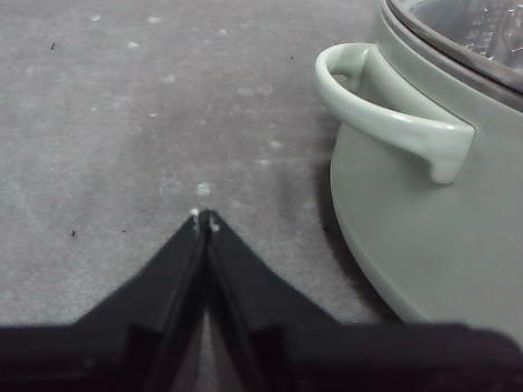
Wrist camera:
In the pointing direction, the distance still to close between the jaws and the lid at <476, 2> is 18.8 cm.
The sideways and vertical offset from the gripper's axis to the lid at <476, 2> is 15.9 cm to the right and 3.6 cm up.
